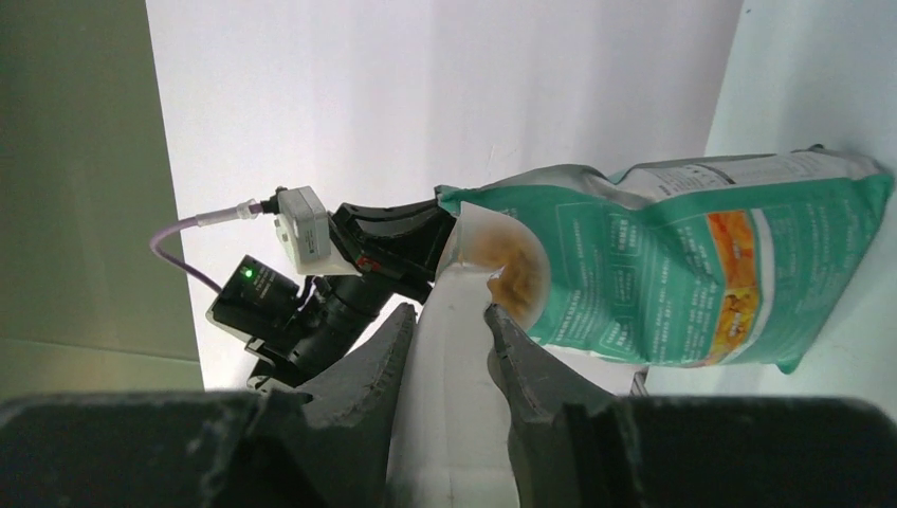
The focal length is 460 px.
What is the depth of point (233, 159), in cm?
83.7
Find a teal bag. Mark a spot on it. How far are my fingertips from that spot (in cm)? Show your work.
Where the fingertips would meet: at (450, 309), depth ≈ 14.9 cm
Teal bag: at (705, 251), depth ≈ 33.4 cm
Forward = object depth - fingertip depth = 33.4 - 14.9 = 18.5 cm
Right of the fingertips ≈ 18.7 cm
Down from the fingertips ≈ -2.0 cm
Distance = sqrt(forward^2 + right^2 + down^2) = sqrt(18.5^2 + 18.7^2 + (-2.0)^2) = 26.4 cm
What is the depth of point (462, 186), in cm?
81.1
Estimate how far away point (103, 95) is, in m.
0.918
